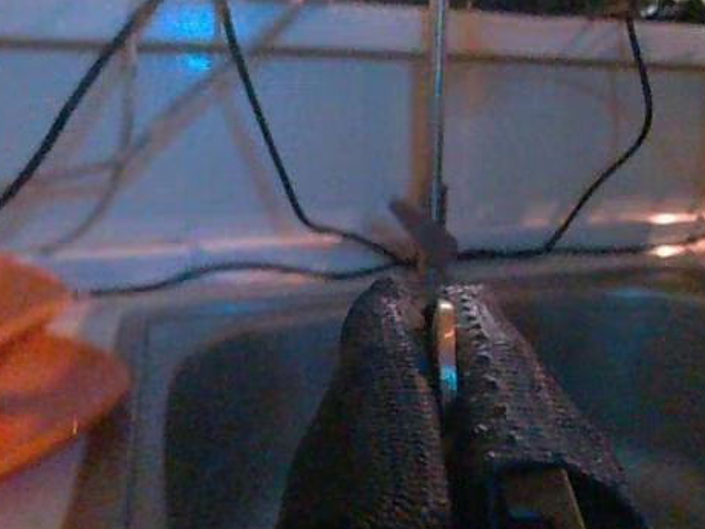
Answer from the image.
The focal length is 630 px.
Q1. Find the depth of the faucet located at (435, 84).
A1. Looks like 0.499 m.

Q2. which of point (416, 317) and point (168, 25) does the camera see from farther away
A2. Point (168, 25) is farther.

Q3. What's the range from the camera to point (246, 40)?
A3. About 0.476 m from the camera.

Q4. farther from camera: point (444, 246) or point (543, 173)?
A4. The more distant is point (543, 173).

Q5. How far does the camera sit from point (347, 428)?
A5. Around 0.065 m.

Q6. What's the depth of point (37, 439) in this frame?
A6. Roughly 0.255 m.

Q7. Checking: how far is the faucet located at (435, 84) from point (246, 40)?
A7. About 0.151 m apart.

